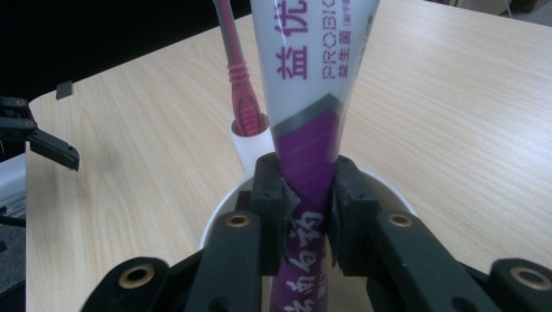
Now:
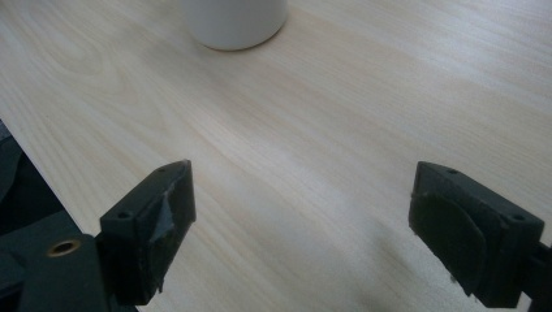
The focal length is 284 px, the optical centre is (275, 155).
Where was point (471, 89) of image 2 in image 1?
out of view
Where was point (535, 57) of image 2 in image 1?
out of view
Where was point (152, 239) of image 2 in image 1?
on the gripper
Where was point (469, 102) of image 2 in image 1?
out of view
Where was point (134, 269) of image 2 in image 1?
on the gripper
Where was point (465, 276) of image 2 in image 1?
on the gripper
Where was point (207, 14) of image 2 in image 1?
out of view
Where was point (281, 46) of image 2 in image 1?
out of view
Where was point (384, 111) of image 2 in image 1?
out of view
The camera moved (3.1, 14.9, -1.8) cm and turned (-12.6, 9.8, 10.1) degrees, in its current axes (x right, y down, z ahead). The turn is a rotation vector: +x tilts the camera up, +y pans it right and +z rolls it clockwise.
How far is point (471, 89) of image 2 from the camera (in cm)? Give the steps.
Match in image 1: out of view, so can't triangulate
Estimated depth ≈ 15.2 cm
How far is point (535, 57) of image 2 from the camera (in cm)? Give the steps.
Match in image 1: out of view, so can't triangulate
Estimated depth ≈ 15.8 cm
